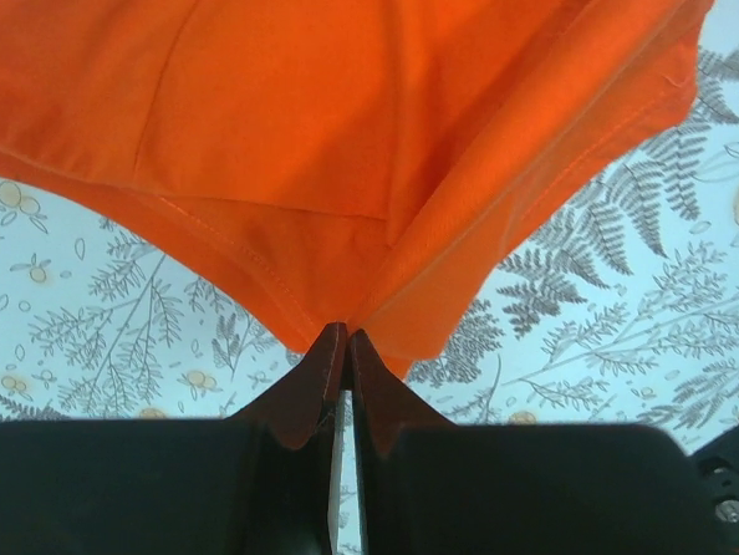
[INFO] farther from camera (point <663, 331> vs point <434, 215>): point <663, 331>
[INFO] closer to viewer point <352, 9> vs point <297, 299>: point <352, 9>
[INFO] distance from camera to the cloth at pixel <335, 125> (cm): 21
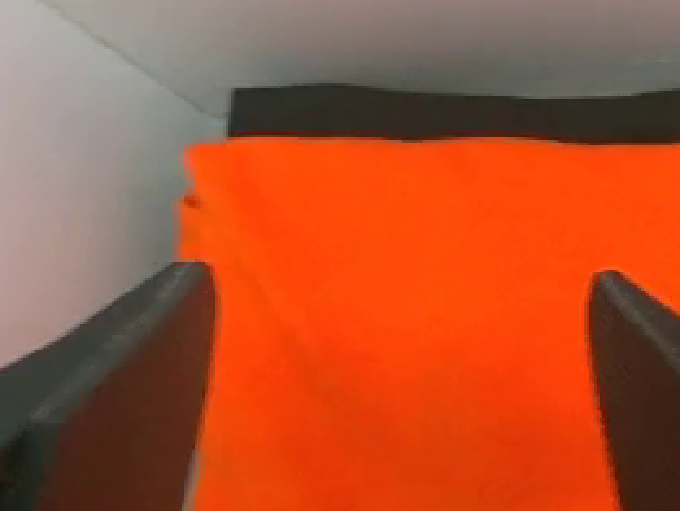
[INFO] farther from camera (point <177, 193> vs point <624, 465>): point <177, 193>
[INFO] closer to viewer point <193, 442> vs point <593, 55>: point <193, 442>
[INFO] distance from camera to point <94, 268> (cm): 30
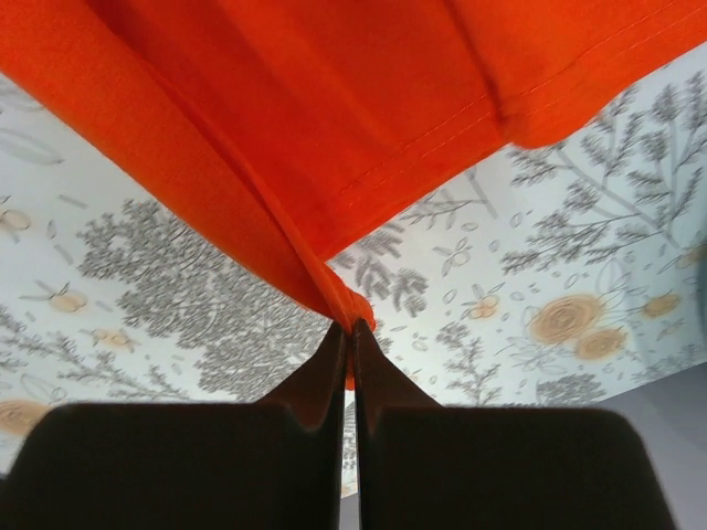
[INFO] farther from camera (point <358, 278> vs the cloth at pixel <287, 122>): point <358, 278>
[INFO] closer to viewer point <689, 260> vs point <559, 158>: point <559, 158>
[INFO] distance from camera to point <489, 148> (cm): 16
